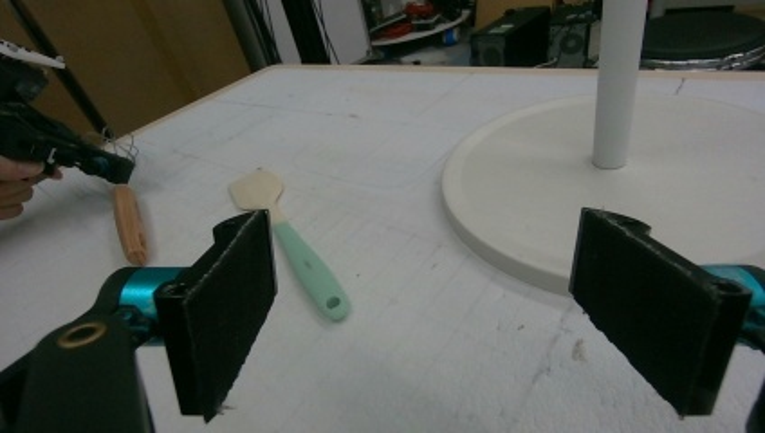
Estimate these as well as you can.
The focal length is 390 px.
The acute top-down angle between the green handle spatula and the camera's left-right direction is 57°.
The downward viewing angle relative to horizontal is 36°.
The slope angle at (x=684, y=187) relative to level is 0°.
